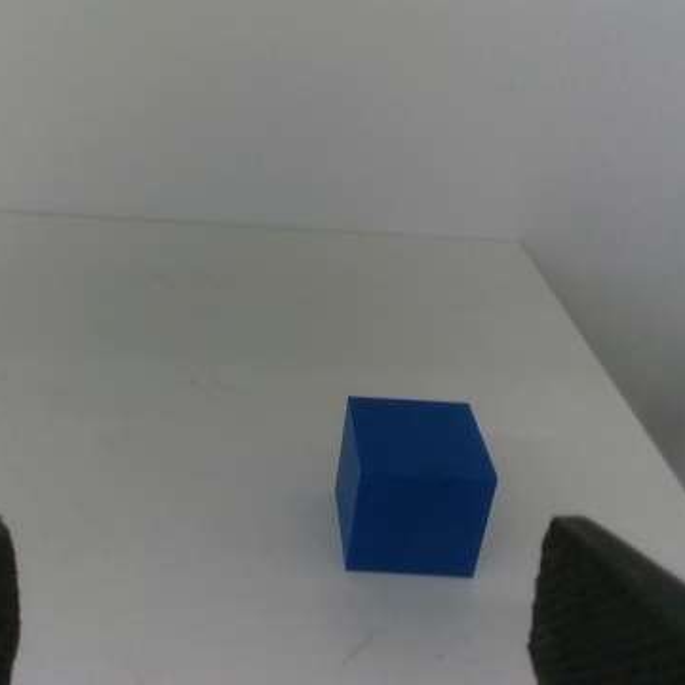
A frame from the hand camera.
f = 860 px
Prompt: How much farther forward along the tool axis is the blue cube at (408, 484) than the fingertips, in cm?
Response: ~17.9 cm

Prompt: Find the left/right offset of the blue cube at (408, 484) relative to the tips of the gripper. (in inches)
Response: 2.2 in right

